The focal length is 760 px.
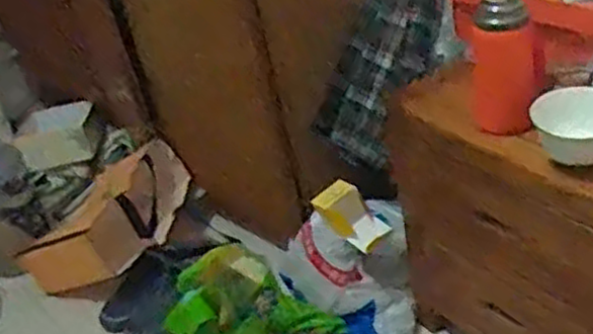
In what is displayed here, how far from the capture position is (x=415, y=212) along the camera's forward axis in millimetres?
1348

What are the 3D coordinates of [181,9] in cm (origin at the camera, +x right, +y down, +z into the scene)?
(-20.3, -29.1, 151.4)

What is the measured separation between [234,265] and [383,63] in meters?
0.448

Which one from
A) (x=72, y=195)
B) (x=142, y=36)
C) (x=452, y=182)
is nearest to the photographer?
(x=452, y=182)

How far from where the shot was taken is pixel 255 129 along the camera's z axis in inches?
75.55

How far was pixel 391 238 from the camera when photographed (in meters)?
1.386

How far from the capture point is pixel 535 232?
1.249 m

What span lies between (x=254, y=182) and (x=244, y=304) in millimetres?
760

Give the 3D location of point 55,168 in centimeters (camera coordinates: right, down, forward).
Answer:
(-54.8, 0.8, 193.8)

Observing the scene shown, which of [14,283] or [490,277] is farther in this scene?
[14,283]

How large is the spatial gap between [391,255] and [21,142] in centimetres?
91.2

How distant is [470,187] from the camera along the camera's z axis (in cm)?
128.7

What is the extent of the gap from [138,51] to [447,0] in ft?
2.260

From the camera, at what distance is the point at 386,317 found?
1.414 m

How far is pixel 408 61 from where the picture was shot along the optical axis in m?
1.377

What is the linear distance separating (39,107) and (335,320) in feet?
3.495

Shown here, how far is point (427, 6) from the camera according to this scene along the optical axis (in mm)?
1351

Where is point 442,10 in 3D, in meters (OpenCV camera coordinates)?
(0.259, -0.276, 1.339)

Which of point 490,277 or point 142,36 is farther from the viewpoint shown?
point 142,36

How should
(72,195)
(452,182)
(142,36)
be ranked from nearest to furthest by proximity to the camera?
(452,182) < (142,36) < (72,195)

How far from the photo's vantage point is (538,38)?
1099mm

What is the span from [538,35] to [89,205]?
106.1cm
